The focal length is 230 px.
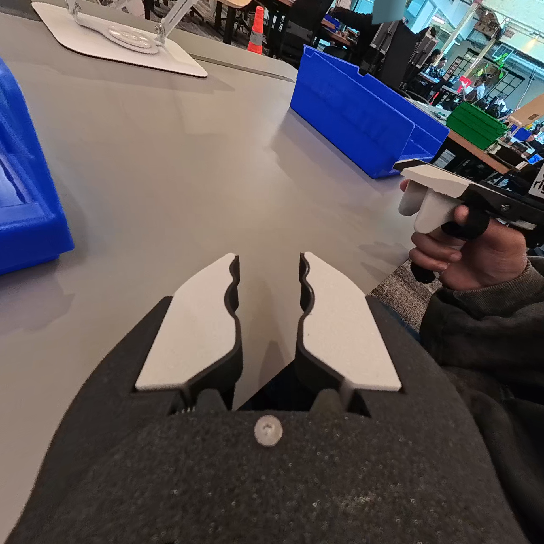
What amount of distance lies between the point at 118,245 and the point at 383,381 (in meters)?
0.19

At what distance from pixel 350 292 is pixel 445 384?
42 millimetres

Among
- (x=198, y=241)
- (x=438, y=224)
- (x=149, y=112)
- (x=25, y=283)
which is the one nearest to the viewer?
(x=25, y=283)

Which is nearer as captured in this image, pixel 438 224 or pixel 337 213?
pixel 438 224

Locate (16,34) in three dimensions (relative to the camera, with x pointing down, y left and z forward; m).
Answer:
(-0.298, 0.322, 0.287)

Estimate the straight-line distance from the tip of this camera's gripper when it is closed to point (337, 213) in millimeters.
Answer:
208

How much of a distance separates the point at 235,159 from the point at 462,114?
5.583ft

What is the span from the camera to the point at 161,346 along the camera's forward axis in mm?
72

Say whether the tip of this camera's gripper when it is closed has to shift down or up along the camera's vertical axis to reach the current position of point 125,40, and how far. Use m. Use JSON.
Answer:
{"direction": "up", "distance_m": 0.368}

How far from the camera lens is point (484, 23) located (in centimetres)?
450.3

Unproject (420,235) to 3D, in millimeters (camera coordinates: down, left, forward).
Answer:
(-44, -178, 273)

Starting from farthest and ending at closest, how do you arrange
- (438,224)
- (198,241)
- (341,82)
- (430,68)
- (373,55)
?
(430,68)
(373,55)
(341,82)
(438,224)
(198,241)

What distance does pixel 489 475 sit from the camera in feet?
0.15

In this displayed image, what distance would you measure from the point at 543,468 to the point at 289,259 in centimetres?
27.2

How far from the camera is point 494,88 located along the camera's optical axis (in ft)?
15.61

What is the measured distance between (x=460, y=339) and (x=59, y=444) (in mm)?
379

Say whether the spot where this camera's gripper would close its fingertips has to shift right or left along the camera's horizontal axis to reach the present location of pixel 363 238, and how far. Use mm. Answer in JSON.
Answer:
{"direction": "right", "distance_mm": 123}

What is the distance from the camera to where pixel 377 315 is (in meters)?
0.08

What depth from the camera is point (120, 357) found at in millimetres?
68

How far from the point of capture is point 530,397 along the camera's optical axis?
258 millimetres

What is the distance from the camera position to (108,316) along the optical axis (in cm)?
14.2

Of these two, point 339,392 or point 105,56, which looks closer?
point 339,392

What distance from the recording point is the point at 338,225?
0.30 meters

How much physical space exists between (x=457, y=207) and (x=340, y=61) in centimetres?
50.4

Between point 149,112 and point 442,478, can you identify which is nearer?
point 442,478

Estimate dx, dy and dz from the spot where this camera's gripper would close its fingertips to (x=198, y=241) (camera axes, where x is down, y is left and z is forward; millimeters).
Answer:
(-17, 63, 58)

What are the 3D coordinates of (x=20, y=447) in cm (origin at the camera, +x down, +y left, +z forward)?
(7.7, 11.0, 10.0)
